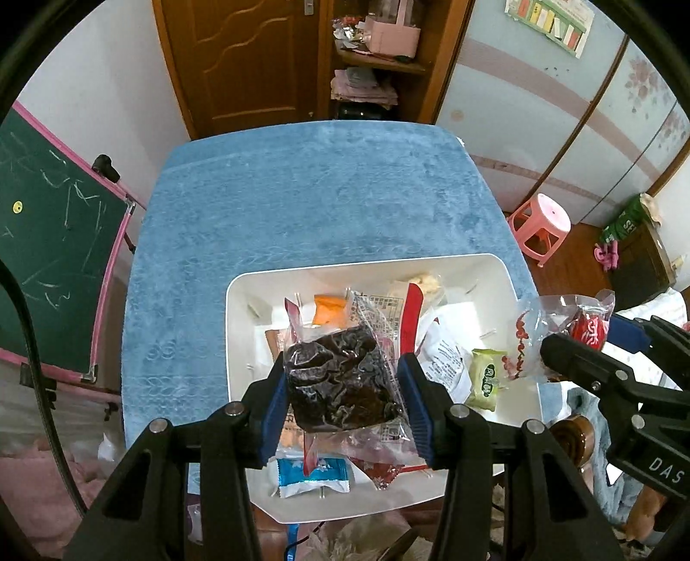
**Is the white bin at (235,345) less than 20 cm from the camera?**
no

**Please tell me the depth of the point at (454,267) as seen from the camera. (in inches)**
11.6 in

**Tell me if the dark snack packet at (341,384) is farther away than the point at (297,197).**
no

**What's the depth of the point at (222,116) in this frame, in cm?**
124.9 cm

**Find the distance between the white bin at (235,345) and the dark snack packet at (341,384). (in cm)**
18.1 cm

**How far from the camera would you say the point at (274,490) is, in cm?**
22.5 cm

